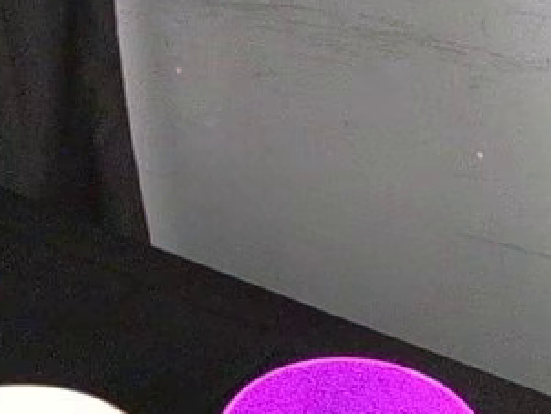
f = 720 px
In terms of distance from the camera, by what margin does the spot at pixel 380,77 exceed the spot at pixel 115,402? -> My estimate is 0.338 m.
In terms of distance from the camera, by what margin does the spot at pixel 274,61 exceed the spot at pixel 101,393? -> My estimate is 0.404 m.
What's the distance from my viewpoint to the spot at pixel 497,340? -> The depth is 0.788 m.
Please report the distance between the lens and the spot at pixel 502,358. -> 0.791 m.
